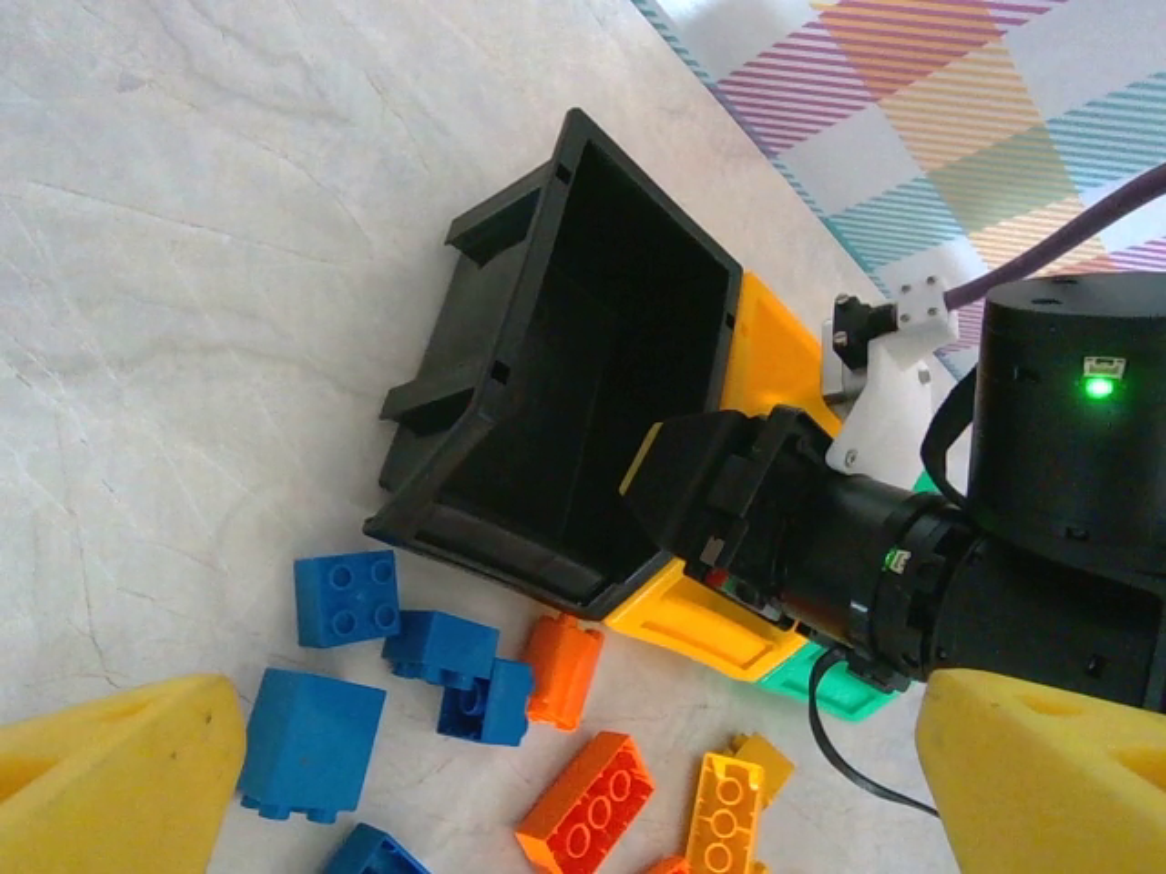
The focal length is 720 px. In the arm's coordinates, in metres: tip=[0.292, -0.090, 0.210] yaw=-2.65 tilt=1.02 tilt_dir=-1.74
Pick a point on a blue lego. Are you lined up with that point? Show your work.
Blue lego: at (314, 723)
Where the gripper would land, going straight down: (148, 676)
Offset right in the picture ≈ 0.041 m
Offset up in the picture ≈ -0.014 m
Picture right, in the arm's axes = (cos(yaw), sin(yaw)) = (cos(-2.65), sin(-2.65)) = (-0.882, -0.472)
Picture up, in the arm's axes = (-sin(yaw), cos(yaw)) = (0.472, -0.882)
Move = offset right · picture right + offset up · picture up = 0.041 · (-0.882, -0.472) + (-0.014) · (0.472, -0.882) = (-0.043, -0.007) m
New position = tip + move = (0.292, -0.090) + (-0.043, -0.007) = (0.249, -0.097) m
Length of the move = √((-0.043)² + (-0.007)²) = 0.044 m
Lined up (within 0.02 m)? 0.044 ≥ 0.02, so no
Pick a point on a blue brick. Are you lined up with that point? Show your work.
Blue brick: at (439, 647)
Where the gripper would land, going straight down: (148, 676)
Offset right in the picture ≈ 0.087 m
Offset up in the picture ≈ 0.009 m
Picture right, in the arm's axes = (cos(yaw), sin(yaw)) = (cos(-2.65), sin(-2.65)) = (-0.882, -0.472)
Picture up, in the arm's axes = (-sin(yaw), cos(yaw)) = (0.472, -0.882)
Move = offset right · picture right + offset up · picture up = 0.087 · (-0.882, -0.472) + 0.009 · (0.472, -0.882) = (-0.072, -0.049) m
New position = tip + move = (0.292, -0.090) + (-0.072, -0.049) = (0.220, -0.139) m
Length of the move = √((-0.072)² + (-0.049)²) = 0.087 m
Lined up (within 0.02 m)? 0.087 ≥ 0.02, so no
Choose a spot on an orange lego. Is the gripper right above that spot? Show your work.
Orange lego: at (569, 833)
Where the gripper would land, going straight down: (148, 676)
Offset right in the picture ≈ 0.164 m
Offset up in the picture ≈ -0.067 m
Picture right, in the arm's axes = (cos(yaw), sin(yaw)) = (cos(-2.65), sin(-2.65)) = (-0.882, -0.472)
Picture up, in the arm's axes = (-sin(yaw), cos(yaw)) = (0.472, -0.882)
Move = offset right · picture right + offset up · picture up = 0.164 · (-0.882, -0.472) + (-0.067) · (0.472, -0.882) = (-0.176, -0.018) m
New position = tip + move = (0.292, -0.090) + (-0.176, -0.018) = (0.116, -0.108) m
Length of the move = √((-0.176)² + (-0.018)²) = 0.177 m
Lined up (within 0.02 m)? 0.177 ≥ 0.02, so no
